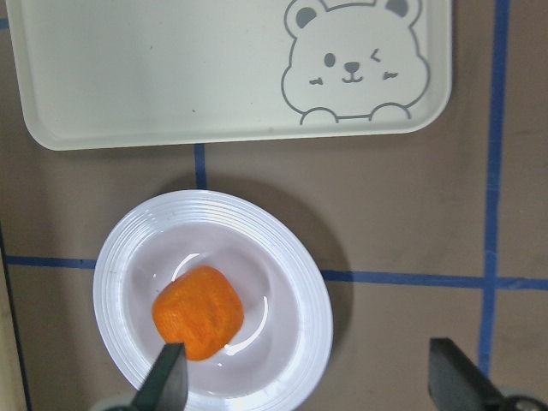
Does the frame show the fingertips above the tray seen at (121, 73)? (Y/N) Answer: N.
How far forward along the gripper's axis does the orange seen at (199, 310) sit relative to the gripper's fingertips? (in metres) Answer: ~0.155 metres.
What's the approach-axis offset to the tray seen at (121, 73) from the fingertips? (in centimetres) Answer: ~21.0 centimetres.
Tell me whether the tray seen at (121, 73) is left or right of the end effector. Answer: Left.
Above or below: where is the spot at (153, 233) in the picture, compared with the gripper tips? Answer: Above.
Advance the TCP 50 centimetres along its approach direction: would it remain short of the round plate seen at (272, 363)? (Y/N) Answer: N.
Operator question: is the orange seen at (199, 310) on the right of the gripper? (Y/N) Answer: N.
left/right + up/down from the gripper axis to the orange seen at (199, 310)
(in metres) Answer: Left 0.074 metres and down 0.040 metres.
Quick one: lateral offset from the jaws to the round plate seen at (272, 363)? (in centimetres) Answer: Left 1.6 centimetres.
